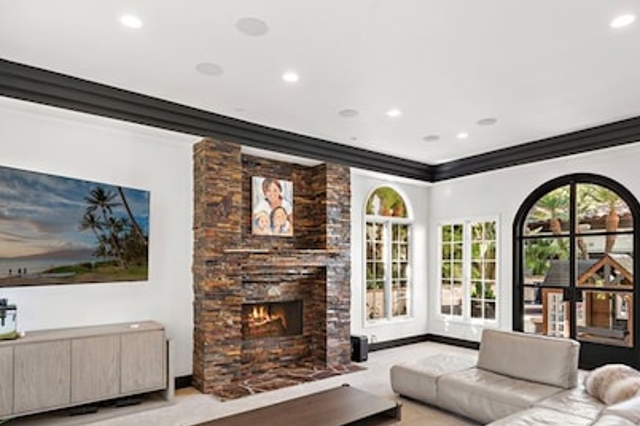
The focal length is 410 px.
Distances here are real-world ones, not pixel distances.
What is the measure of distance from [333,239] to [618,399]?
12.7 ft

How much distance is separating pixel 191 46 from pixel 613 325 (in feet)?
19.4

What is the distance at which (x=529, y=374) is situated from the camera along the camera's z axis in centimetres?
349

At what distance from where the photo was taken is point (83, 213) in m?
4.22

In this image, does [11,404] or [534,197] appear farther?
[534,197]

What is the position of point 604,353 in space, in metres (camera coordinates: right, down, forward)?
(3.79, 1.89, 5.22)

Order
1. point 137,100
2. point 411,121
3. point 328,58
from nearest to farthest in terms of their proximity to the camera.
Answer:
1. point 328,58
2. point 137,100
3. point 411,121

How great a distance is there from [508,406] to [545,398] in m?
0.28

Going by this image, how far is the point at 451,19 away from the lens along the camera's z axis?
3.01m

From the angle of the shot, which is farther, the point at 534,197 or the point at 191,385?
the point at 534,197

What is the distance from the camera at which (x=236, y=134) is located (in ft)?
16.2

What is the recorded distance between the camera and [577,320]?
18.2 ft

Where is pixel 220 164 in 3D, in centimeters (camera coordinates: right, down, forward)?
(-114, -53, 486)

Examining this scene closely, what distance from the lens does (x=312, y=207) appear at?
19.8 feet

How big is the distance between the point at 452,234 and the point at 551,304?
1971 millimetres

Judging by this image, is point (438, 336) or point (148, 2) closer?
point (148, 2)

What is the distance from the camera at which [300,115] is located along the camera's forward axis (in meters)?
4.80

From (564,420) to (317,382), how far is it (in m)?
2.87

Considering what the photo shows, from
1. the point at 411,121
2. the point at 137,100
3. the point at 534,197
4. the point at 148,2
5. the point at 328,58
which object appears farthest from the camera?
the point at 534,197

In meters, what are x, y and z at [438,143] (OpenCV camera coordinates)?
(1.68, -0.94, 5.94)

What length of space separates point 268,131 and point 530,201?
4.01 m

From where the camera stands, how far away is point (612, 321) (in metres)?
5.26

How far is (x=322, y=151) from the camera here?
5753 millimetres
